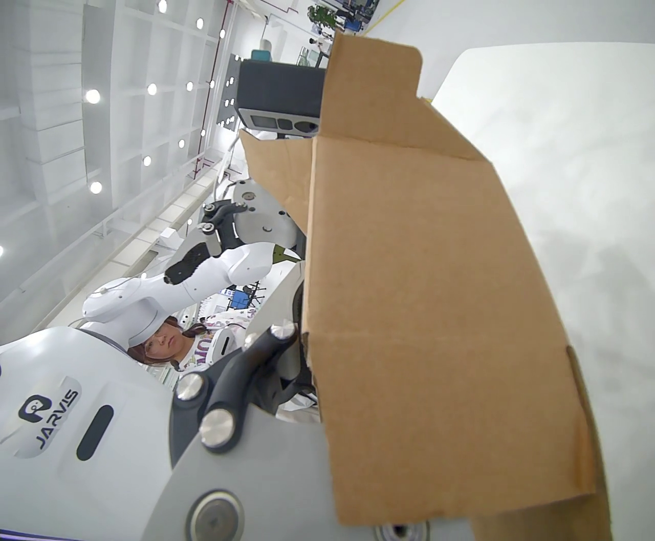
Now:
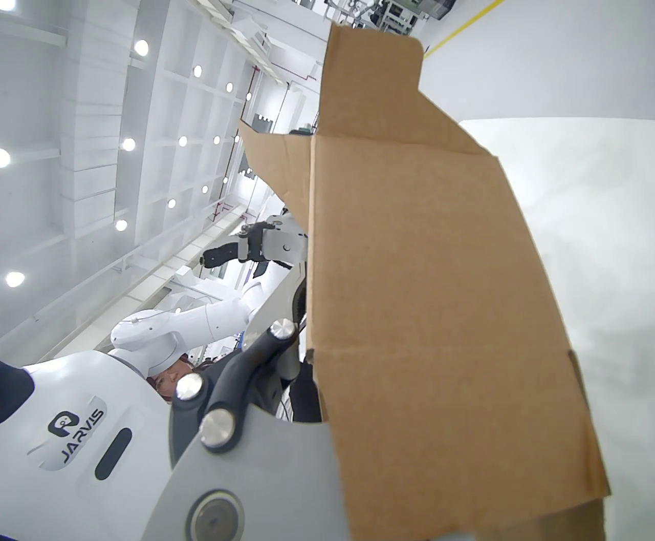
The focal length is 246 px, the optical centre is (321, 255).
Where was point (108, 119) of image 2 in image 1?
[67, 69]
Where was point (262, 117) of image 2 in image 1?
[239, 57]
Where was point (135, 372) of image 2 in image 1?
[112, 346]
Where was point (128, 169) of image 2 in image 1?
[95, 125]
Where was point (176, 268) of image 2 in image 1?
[160, 230]
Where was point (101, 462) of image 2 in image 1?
[82, 443]
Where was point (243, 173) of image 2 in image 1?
[222, 124]
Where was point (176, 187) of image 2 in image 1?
[150, 142]
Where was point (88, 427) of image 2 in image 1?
[62, 409]
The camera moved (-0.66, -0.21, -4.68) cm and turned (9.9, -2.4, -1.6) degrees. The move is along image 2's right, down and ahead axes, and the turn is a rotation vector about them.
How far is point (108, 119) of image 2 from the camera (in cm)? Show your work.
Match in image 1: (67, 69)
Lens distortion: too large to triangulate
Estimated depth ~ 377.3 cm
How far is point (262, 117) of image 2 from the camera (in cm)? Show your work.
Match in image 1: (239, 57)
Lens distortion: too large to triangulate
Estimated depth ~ 687.2 cm
